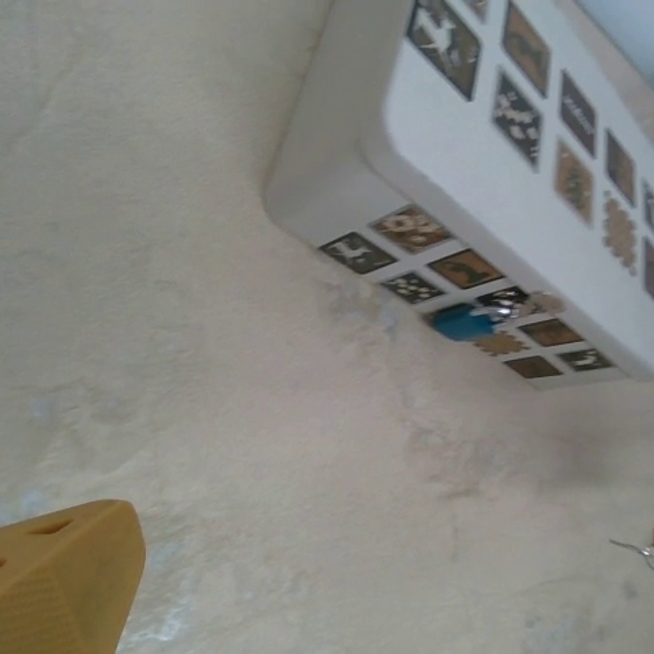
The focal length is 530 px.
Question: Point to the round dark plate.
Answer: not in frame

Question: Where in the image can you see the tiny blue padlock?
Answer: 466,323

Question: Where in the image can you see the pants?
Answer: not in this picture

